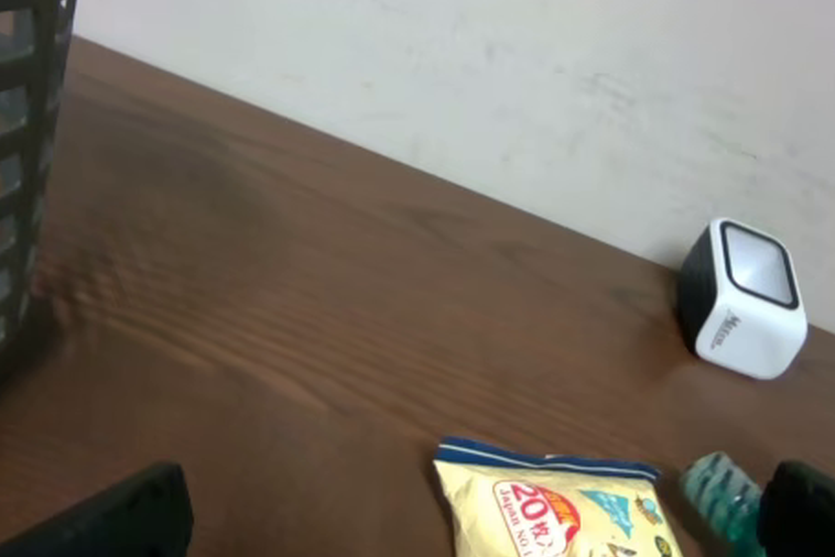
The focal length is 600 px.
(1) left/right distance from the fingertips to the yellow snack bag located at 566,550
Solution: right 0.044 meters
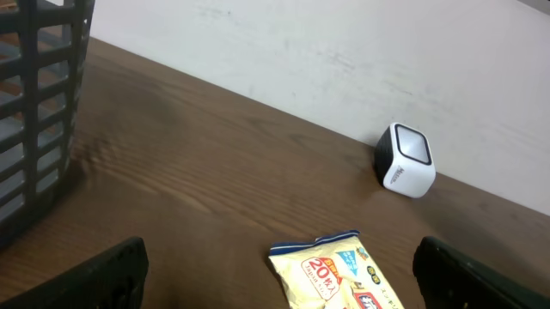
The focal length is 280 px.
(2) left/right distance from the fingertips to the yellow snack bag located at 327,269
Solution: right 0.049 meters
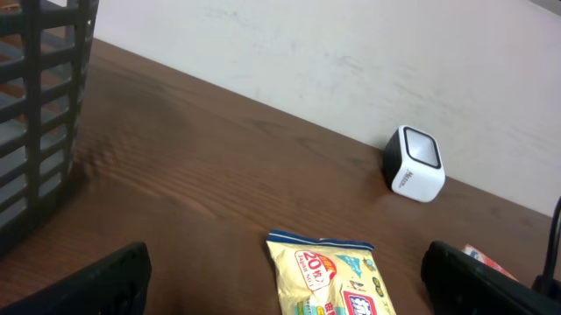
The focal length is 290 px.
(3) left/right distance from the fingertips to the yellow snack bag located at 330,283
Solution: right 0.043 meters
